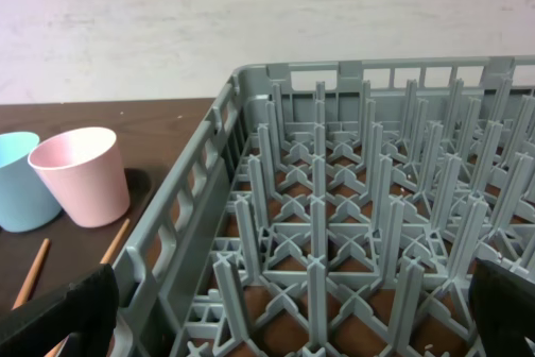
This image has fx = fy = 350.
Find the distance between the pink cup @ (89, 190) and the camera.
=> Maybe 0.321 m.
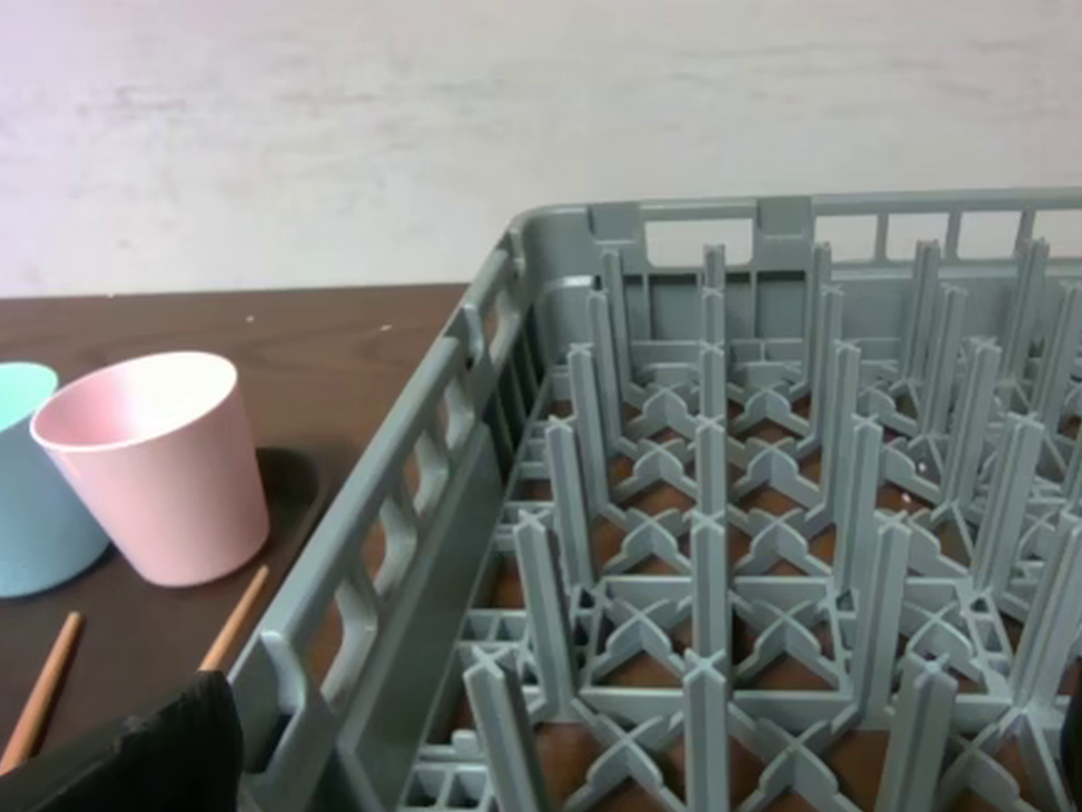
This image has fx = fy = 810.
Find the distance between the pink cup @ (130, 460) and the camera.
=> Maybe 0.302 m.
